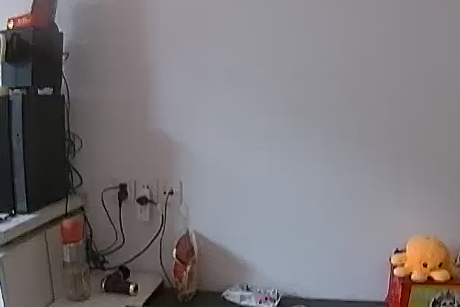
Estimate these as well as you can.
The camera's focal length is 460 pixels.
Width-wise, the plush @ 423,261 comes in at 0.2 m.
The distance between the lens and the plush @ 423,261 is 1.3 m.
